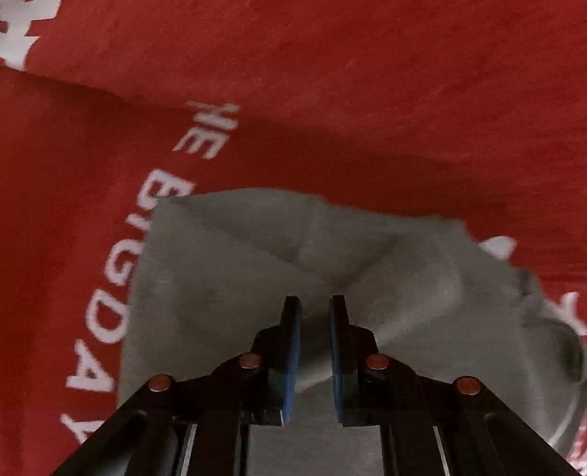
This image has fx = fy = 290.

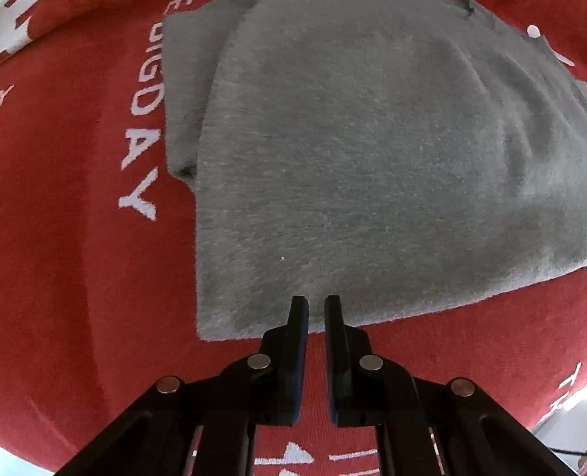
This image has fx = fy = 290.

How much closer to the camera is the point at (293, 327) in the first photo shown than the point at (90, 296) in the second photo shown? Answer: 68 mm.
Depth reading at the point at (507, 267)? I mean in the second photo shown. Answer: 147 mm.
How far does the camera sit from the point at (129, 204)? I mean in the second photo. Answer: 174 mm.
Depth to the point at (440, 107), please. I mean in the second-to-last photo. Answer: 117 mm.
